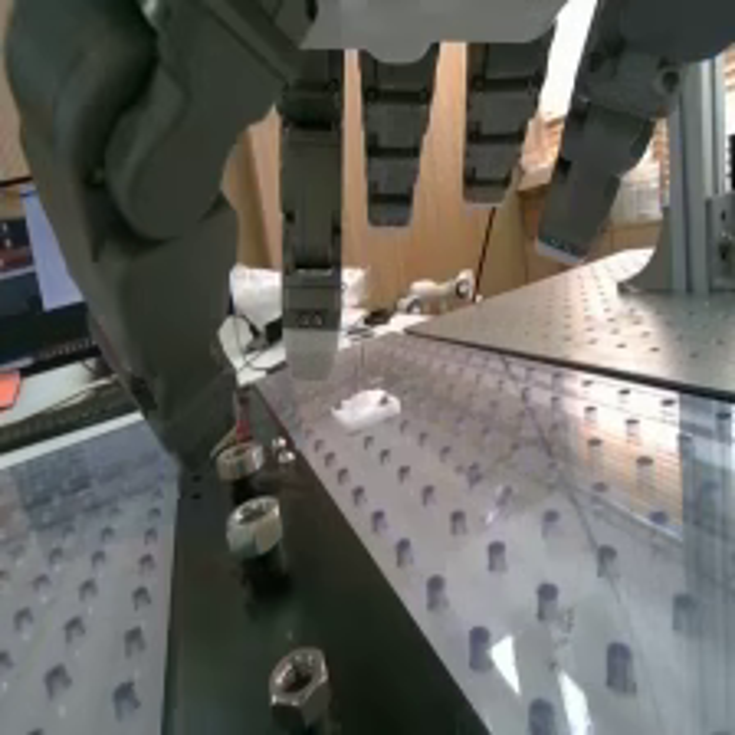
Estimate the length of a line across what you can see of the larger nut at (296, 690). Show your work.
Physical span ≈ 1.3 cm
Edges: (270, 690), (329, 690)
Apparent span = 329 − 270 = 59 px
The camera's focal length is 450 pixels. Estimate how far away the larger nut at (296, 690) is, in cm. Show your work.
Distance = focal length × physical span ÷ apparent span = 450 × 1.3 ÷ 59 = 9.9 cm
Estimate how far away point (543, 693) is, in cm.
10.8
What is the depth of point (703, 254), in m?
0.381
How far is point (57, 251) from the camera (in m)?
0.987
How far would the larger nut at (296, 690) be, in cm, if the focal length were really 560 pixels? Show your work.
Distance = focal length × physical span ÷ apparent span = 560 × 1.3 ÷ 59 = 12.3 cm
